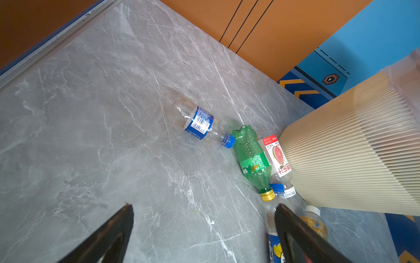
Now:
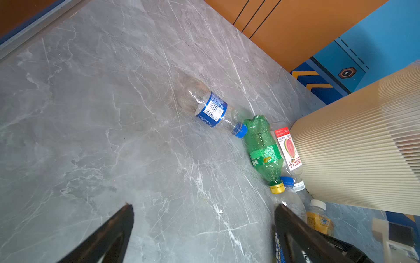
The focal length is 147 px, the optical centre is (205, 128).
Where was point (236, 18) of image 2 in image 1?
[222, 36]
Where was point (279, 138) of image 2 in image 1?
[267, 146]
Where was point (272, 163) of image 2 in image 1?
[260, 171]
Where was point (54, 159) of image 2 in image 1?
[47, 180]
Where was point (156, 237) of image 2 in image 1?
[147, 252]
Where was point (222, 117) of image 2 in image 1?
[209, 129]
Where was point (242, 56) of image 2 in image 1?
[229, 70]
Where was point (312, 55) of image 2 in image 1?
[296, 65]
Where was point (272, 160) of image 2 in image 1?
[260, 168]
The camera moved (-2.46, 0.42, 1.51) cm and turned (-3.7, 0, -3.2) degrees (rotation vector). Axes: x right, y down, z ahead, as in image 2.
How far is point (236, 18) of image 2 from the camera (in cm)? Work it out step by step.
Match in image 1: (222, 36)
Lens distortion: small, but non-square pixels can throw off triangulation
Depth ~ 48.5 cm
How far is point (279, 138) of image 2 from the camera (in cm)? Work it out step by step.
Match in image 1: (267, 146)
Lens distortion: small
With the camera's turn undone = (267, 146) rotated by (3.7, 0, 3.2) degrees = (266, 140)
Parallax in x = 266 - 279 = -13 px
Pixels from centre = 266 - 205 = 61 px
Depth = (focal length * move right - pixels from centre * move ahead) / parallax = (147 * (-2.46) - 61 * 1.51) / (-13) = (-361.62 - 92.11) / (-13) = -453.73 / (-13) = 34.9 cm
